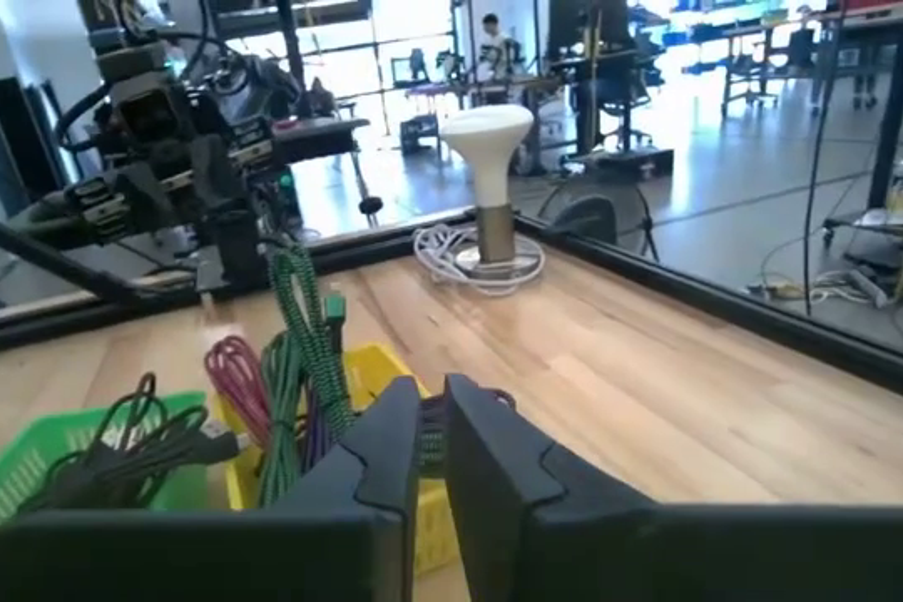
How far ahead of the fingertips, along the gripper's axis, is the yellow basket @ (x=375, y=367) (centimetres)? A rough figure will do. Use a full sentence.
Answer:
Ignoring sideways offset, the yellow basket @ (x=375, y=367) is ahead of the fingertips along the tool axis by 22 centimetres.
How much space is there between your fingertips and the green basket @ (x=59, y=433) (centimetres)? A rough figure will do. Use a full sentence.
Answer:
The straight-line distance between the gripper tips and the green basket @ (x=59, y=433) is 31 centimetres.
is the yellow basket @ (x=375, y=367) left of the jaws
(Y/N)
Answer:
Y
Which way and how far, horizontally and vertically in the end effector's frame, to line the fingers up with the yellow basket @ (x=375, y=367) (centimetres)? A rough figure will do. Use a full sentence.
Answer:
It's 1 centimetre left and 10 centimetres down in the gripper's frame.
